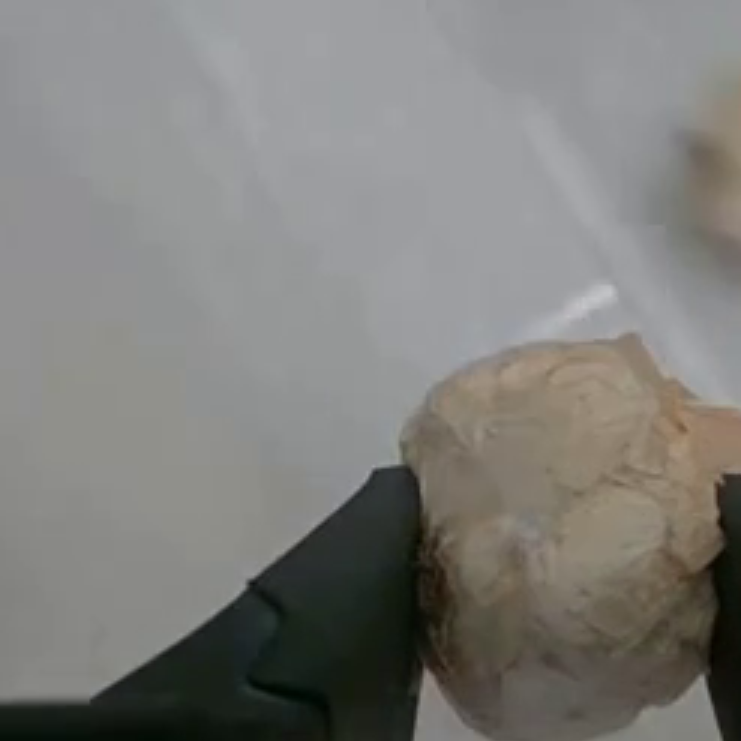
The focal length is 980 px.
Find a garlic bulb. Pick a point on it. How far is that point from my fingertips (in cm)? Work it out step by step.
Where the fingertips would meet: at (576, 506), depth ≈ 10.9 cm
Garlic bulb: at (571, 454), depth ≈ 9.3 cm
Forward = object depth − fingertip depth = 9.3 − 10.9 = -1.6 cm
Right of the fingertips ≈ -0.2 cm
Down from the fingertips ≈ -0.8 cm
Straight-line distance = √(forward² + right² + down²) = √((-1.6)² + (-0.2)² + (-0.8)²) = 1.8 cm
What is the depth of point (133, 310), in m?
0.239
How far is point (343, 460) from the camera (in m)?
0.234
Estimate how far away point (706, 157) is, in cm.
21.4
